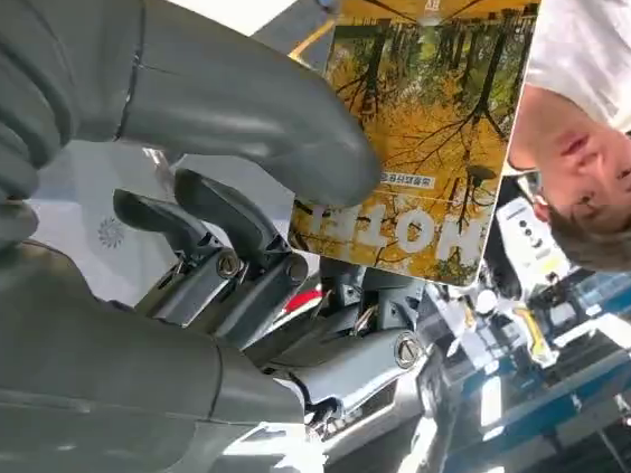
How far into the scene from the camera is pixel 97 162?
1516mm

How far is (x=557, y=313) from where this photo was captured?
1.957 metres

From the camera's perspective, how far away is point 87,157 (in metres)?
1.519

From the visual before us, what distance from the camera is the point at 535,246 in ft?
6.006

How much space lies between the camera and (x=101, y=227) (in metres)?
1.458

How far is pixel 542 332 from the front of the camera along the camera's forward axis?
194.9 cm

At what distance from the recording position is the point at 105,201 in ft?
4.837

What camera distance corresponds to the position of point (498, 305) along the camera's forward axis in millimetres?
1933

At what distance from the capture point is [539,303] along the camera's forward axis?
1.963 meters
